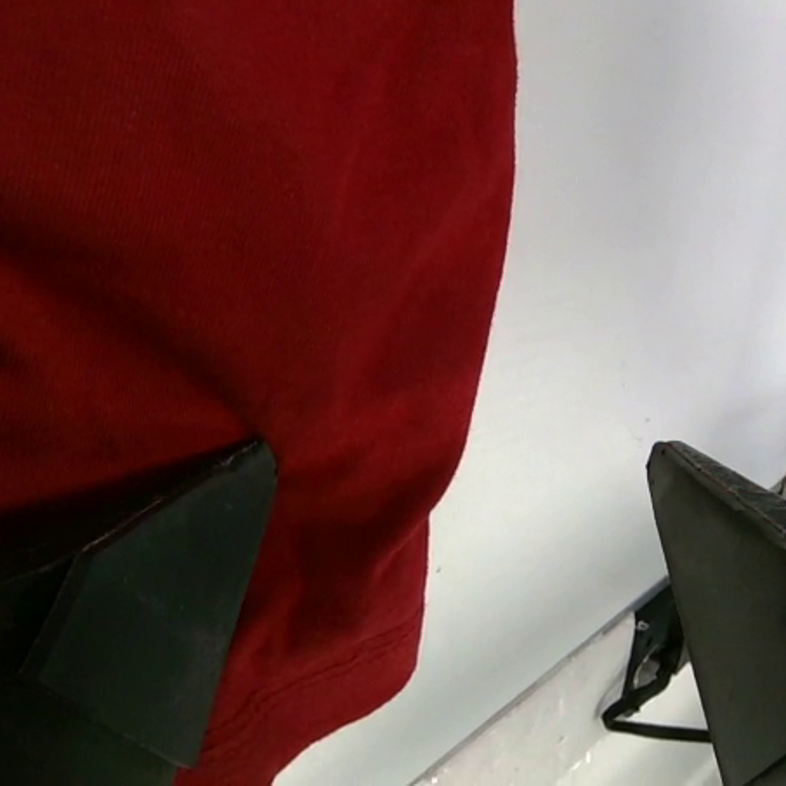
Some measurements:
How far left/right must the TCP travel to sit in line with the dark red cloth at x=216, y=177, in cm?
Left 3.4 cm
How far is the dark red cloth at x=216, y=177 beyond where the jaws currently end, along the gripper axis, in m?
Approx. 0.008 m
